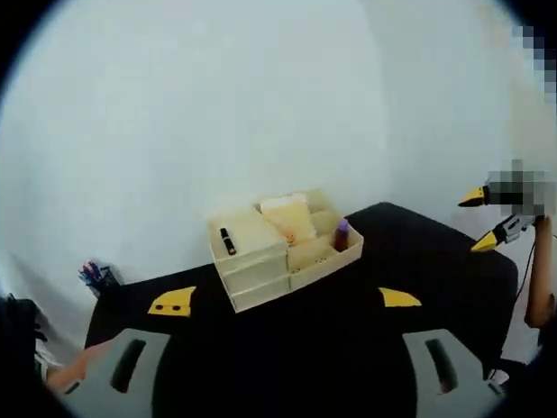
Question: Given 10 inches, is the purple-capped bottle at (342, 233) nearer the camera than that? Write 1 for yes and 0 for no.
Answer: 0

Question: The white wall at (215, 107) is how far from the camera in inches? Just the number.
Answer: 15.5

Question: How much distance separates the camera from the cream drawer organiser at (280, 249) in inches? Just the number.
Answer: 13.8

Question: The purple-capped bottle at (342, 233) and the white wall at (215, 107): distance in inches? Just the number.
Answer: 17.2

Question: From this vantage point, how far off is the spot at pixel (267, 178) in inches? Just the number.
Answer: 20.4

